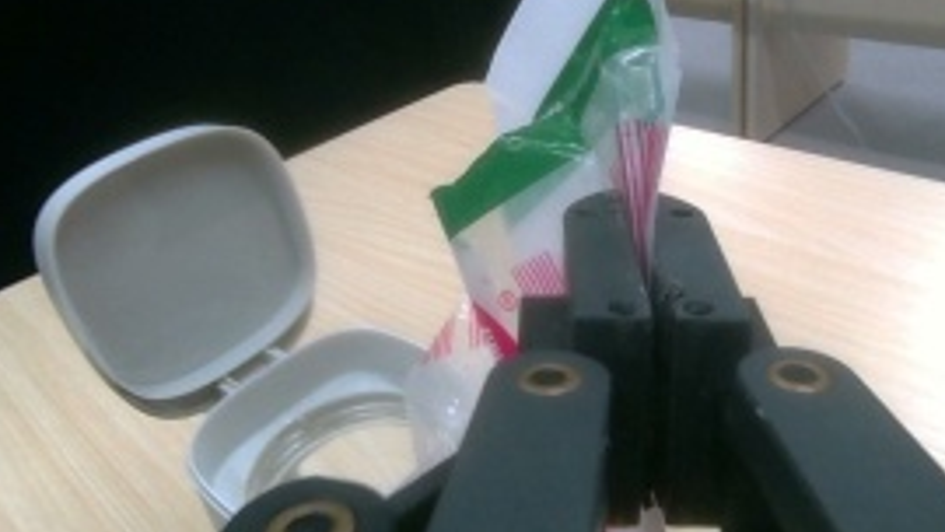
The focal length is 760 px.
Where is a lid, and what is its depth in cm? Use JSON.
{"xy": [173, 232], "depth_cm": 22.2}
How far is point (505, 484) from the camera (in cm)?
5.7
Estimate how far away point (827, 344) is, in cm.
37.3
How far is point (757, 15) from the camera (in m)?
1.80
